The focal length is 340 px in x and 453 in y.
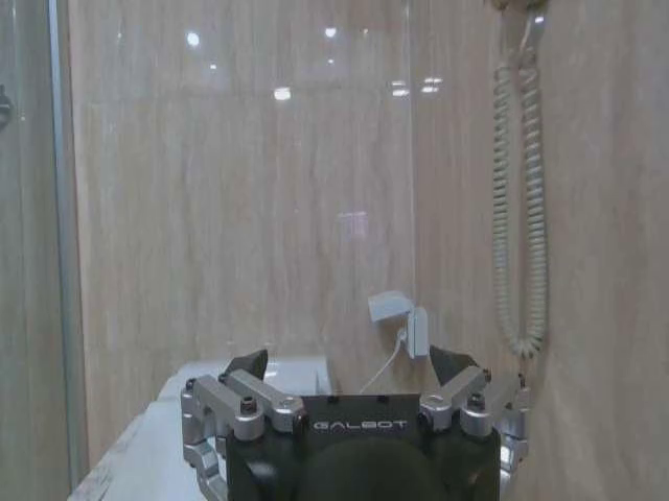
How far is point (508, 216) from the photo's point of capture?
0.38 meters

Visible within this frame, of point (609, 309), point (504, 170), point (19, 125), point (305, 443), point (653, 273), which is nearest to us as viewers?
point (305, 443)

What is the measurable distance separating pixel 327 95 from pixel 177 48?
1.578 feet

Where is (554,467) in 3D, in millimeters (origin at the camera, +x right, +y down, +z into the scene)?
(221, 162, 340)

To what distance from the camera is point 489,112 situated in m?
0.49

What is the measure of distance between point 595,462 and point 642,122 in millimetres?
211

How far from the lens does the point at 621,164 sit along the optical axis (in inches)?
10.30

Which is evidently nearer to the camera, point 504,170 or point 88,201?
point 504,170

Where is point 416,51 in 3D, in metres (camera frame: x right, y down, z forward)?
(0.224, -0.430, 0.948)

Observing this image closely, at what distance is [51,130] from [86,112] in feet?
0.33

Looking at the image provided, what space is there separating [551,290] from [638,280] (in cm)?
10.1

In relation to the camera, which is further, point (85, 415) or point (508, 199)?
point (85, 415)

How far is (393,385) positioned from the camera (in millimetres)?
1004

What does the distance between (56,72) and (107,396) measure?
747mm

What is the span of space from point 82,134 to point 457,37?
1.11 metres

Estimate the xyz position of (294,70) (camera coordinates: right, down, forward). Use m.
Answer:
(-0.132, -0.428, 1.043)

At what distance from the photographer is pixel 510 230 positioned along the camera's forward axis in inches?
14.77

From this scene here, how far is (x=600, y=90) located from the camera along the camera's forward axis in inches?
11.17

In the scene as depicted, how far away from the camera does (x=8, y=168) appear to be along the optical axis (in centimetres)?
87.4

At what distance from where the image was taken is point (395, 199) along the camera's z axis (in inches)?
40.55

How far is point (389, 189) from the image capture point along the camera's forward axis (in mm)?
1032

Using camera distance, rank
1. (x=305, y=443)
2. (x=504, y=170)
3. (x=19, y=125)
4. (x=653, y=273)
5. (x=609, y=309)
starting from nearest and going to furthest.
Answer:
(x=305, y=443)
(x=653, y=273)
(x=609, y=309)
(x=504, y=170)
(x=19, y=125)

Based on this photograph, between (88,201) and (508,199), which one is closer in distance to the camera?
(508,199)
